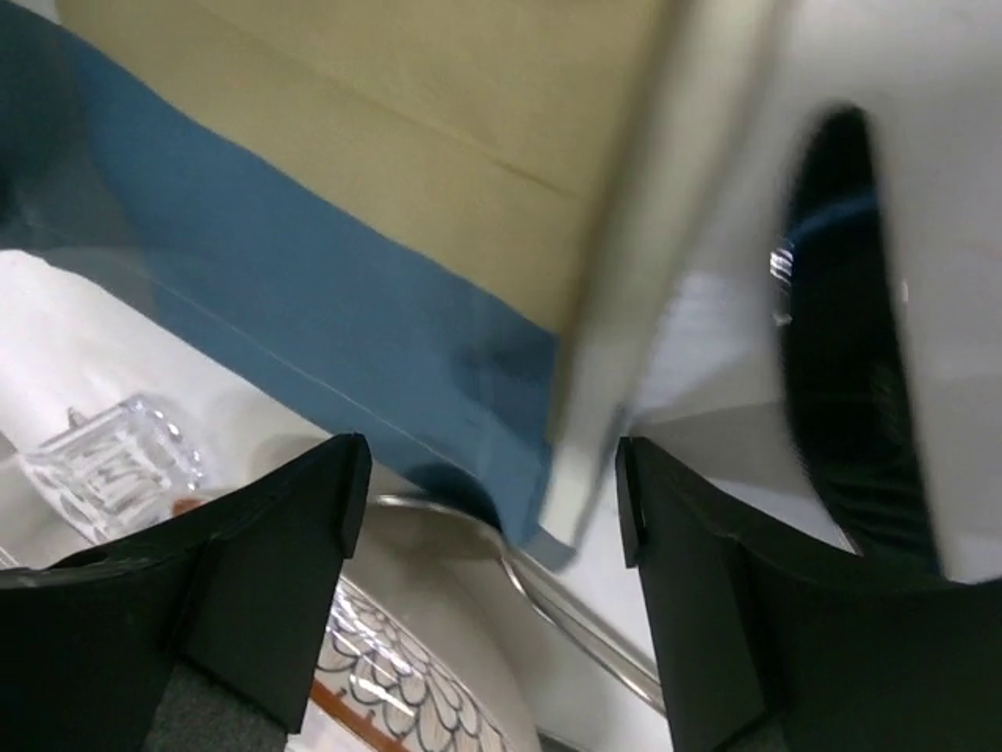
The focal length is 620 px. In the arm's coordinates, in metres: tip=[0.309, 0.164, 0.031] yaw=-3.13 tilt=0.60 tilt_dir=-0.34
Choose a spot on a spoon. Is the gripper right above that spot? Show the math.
Spoon: pixel (423, 525)
Spot straight below the gripper: (527, 411)
Error right in the picture ~ -0.034 m
Error up in the picture ~ -0.060 m
Picture right, in the arm's axes = (cos(yaw), sin(yaw)) = (cos(-3.13), sin(-3.13)) = (-1.000, -0.012)
Picture up, in the arm's axes = (-sin(yaw), cos(yaw)) = (0.012, -1.000)
Move = error right * picture right + error up * picture up = -0.034 * (-1.000, -0.012) + (-0.060) * (0.012, -1.000) = (0.033, 0.060) m
Goal = tip + move = (0.309, 0.164) + (0.033, 0.060) = (0.342, 0.224) m
Distance to move = sqrt(0.033**2 + 0.060**2) = 0.068 m
Lined up (within 0.02 m)? 0.068 >= 0.02, so no
